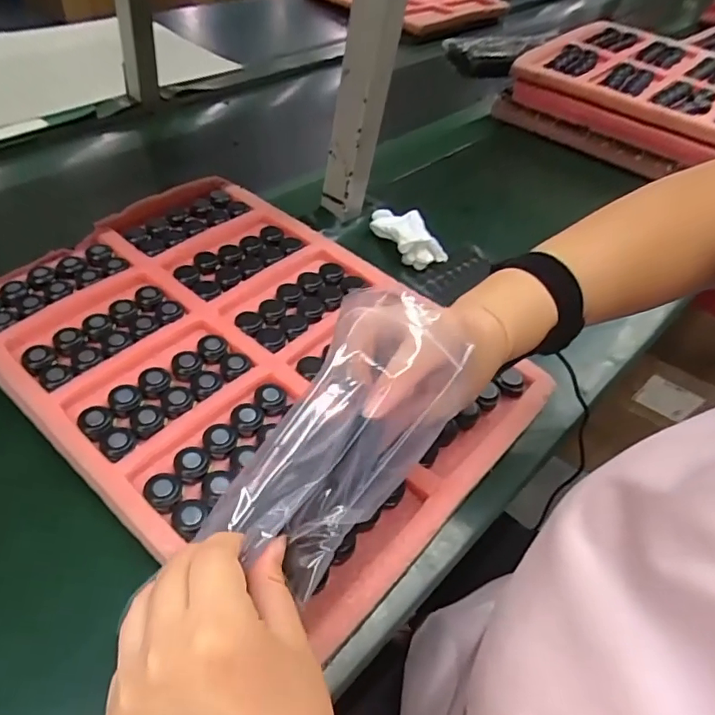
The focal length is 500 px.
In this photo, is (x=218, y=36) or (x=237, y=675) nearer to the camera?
(x=237, y=675)

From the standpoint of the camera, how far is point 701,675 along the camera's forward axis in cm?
17.2

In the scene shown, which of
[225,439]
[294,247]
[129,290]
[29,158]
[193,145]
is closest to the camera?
[225,439]

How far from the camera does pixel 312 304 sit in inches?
21.24

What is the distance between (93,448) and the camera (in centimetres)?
37.2

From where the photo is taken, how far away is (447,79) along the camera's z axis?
3.778ft

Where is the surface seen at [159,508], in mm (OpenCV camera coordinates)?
(-150, 114, 351)

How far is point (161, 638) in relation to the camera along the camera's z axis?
0.164 metres

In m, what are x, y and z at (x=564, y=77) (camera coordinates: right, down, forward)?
(0.310, -0.428, 0.899)

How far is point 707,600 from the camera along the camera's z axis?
192 mm

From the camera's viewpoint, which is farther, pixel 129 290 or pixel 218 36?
pixel 218 36

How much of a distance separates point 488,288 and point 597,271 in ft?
0.225

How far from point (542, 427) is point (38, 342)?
0.481m

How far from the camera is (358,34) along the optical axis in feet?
1.773

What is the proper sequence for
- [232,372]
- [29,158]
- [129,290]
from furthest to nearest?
[29,158] > [129,290] > [232,372]

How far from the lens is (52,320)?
0.455 meters

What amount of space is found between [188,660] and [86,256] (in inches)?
19.65

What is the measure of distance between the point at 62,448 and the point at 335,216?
1.487 ft

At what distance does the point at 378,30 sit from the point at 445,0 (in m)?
1.002

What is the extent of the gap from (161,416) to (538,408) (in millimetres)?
342

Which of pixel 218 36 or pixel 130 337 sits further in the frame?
pixel 218 36

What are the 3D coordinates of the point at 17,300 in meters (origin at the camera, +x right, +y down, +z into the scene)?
(-0.342, -0.058, 0.468)

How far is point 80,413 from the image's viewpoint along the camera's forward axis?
0.394m
